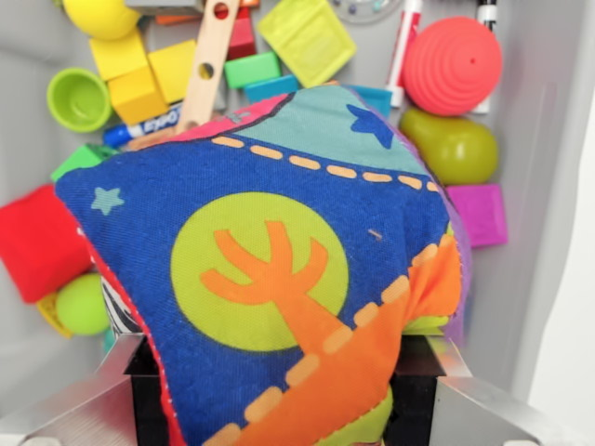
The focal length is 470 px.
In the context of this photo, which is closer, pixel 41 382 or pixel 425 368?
pixel 425 368

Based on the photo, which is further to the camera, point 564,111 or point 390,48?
point 390,48

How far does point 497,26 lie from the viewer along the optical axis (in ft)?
1.449

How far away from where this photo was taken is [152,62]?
42.9cm

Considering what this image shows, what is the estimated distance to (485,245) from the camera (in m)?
0.473

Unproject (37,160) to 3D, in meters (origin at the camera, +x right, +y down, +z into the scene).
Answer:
(-0.249, -0.060, 0.444)

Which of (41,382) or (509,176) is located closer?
(509,176)

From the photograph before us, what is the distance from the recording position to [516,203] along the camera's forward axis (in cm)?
42.7

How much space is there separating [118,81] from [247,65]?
12.0 centimetres

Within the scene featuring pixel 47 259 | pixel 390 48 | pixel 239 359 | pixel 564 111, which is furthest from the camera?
pixel 390 48

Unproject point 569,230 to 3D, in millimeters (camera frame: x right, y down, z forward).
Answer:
(220, 5, 394)

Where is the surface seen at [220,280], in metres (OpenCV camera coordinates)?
(-0.014, 0.009, 0.080)

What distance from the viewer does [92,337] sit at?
50.9 centimetres

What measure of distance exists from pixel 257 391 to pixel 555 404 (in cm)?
55.1

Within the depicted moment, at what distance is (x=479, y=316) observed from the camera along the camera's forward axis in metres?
0.487

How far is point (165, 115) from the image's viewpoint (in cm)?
44.9

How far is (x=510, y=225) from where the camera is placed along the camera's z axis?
1.424 ft

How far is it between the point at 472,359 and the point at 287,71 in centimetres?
35.2

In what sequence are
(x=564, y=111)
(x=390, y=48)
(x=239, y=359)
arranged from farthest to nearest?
(x=390, y=48)
(x=564, y=111)
(x=239, y=359)

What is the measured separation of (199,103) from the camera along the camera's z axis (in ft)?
1.359

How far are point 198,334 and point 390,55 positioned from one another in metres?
0.426

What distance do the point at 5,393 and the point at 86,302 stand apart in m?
0.104

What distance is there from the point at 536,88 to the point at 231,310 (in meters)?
0.407
